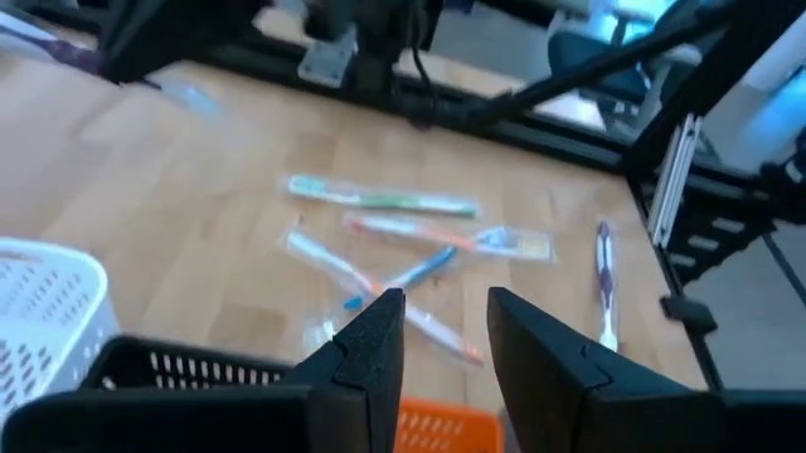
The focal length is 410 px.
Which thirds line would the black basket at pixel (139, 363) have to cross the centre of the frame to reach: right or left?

right

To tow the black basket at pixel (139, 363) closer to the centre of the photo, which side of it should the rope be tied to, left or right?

right

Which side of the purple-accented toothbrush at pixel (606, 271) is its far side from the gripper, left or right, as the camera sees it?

right

